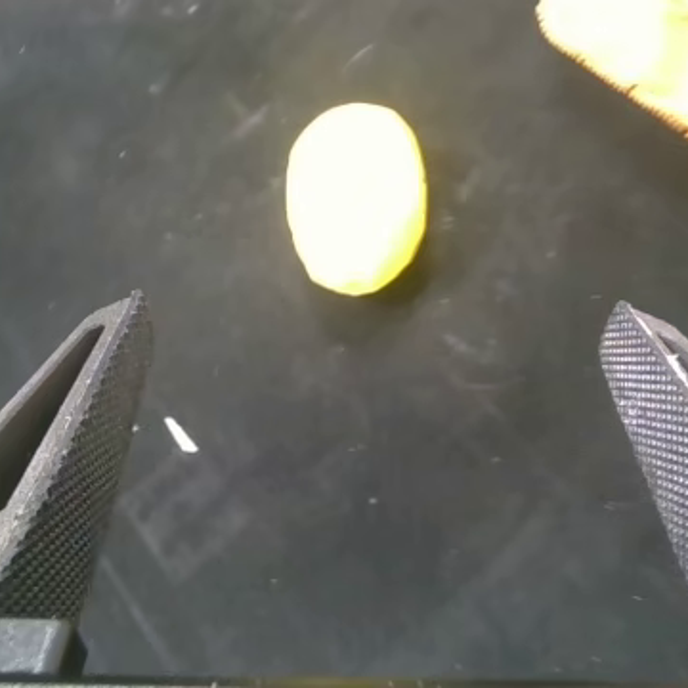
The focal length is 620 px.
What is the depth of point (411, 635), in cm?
25.5
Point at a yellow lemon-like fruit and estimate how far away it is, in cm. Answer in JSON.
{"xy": [358, 188], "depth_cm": 25.8}
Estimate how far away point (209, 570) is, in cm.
27.9
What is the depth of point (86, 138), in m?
0.350
